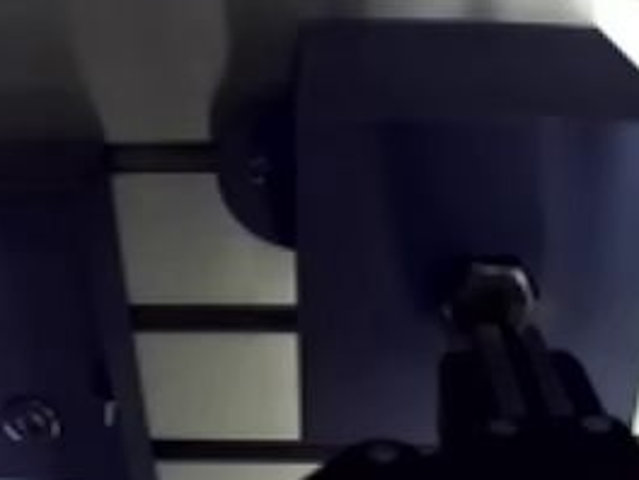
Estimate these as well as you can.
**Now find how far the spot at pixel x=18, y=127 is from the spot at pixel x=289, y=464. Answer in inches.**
about 5.3 in

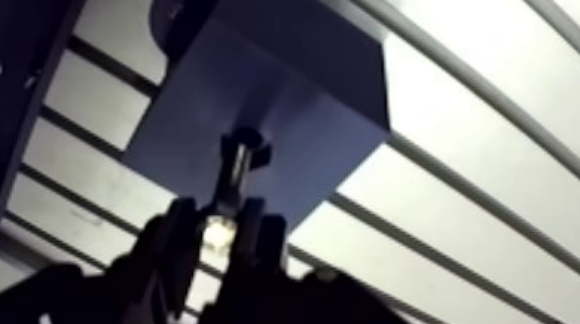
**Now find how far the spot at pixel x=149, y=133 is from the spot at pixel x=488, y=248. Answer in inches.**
about 8.6 in

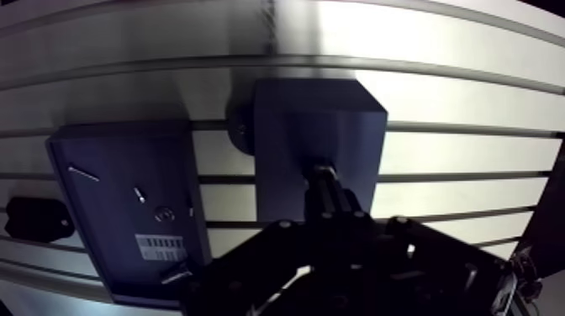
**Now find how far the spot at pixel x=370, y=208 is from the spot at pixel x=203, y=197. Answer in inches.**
about 5.8 in

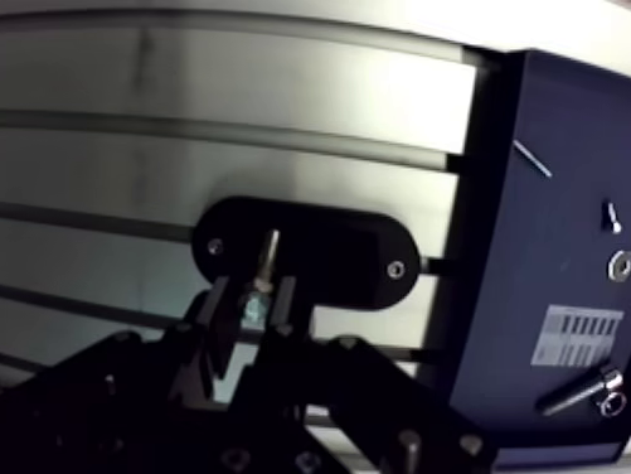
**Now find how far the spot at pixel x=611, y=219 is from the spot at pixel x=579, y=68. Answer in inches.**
about 2.9 in

